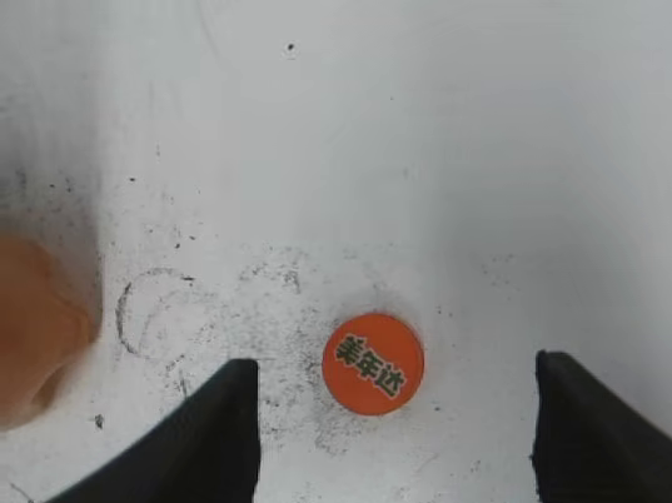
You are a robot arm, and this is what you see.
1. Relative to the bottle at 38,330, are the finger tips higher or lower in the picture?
Lower.
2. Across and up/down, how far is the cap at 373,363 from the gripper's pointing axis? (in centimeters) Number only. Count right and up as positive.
[-0.6, -2.0]
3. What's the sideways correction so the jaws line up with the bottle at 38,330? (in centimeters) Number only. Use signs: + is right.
-9.7
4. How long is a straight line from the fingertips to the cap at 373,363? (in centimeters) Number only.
5.2
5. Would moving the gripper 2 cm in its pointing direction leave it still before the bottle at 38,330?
Yes.
